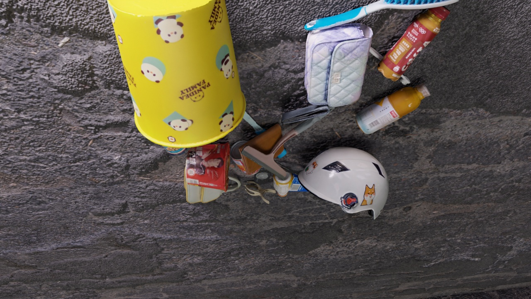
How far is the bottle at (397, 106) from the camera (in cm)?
98.6
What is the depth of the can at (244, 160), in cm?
109.1
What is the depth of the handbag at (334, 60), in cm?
85.3
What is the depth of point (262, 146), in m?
1.024
